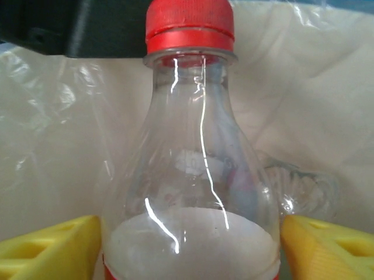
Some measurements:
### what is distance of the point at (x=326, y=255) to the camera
6.6 cm.

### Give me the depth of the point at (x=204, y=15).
7.1 cm.

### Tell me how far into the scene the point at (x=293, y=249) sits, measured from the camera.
8.5 cm.

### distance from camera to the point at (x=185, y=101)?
7.6 cm.

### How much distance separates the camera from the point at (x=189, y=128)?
7.4 cm.

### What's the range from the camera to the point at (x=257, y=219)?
7.4 cm.

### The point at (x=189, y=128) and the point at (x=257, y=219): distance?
3.7 cm.

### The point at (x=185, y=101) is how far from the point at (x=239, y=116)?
10.2 cm.

